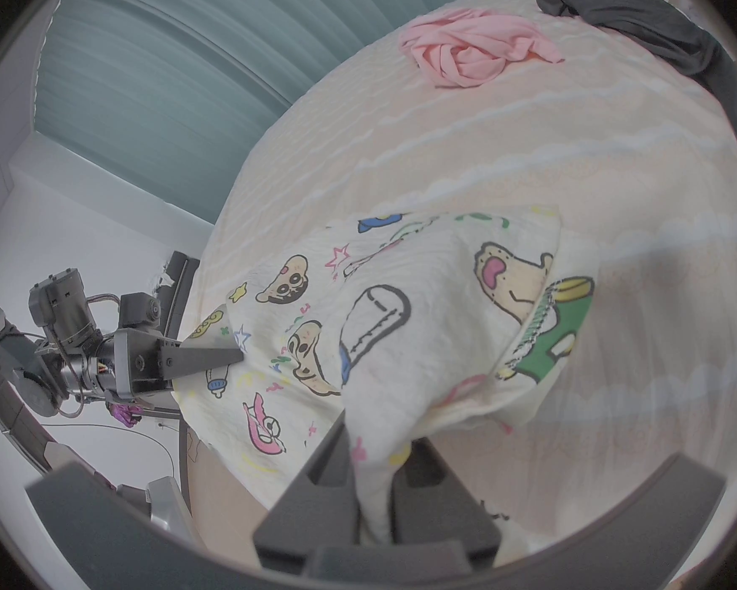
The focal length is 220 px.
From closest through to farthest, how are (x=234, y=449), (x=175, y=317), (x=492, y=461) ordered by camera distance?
(x=492, y=461) → (x=234, y=449) → (x=175, y=317)

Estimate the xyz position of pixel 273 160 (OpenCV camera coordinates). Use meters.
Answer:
(-0.291, -0.410, 0.569)

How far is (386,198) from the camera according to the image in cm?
19.1

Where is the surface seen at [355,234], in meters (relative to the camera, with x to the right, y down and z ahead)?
(-0.011, -0.048, 0.171)

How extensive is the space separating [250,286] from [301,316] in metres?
0.072

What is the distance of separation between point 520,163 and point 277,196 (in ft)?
1.361

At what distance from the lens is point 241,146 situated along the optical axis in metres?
1.288

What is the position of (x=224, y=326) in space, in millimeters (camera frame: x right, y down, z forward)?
(-139, 31, 187)

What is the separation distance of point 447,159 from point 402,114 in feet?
0.447

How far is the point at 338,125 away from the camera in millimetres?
348

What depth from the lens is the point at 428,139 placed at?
183 millimetres

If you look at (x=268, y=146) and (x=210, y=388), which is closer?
(x=210, y=388)

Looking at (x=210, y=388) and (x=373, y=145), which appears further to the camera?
(x=373, y=145)

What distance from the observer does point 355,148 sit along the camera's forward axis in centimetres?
26.4

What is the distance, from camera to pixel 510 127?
0.427 feet

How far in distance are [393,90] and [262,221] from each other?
341mm

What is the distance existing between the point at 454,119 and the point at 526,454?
0.876 ft

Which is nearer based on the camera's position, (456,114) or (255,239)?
(456,114)

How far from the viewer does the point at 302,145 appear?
43.4cm

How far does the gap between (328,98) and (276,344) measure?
70.6 centimetres

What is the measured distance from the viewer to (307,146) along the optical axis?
1.330 feet

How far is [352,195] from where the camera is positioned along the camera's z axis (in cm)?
22.7

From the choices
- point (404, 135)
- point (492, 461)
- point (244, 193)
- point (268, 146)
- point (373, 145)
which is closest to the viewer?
point (492, 461)
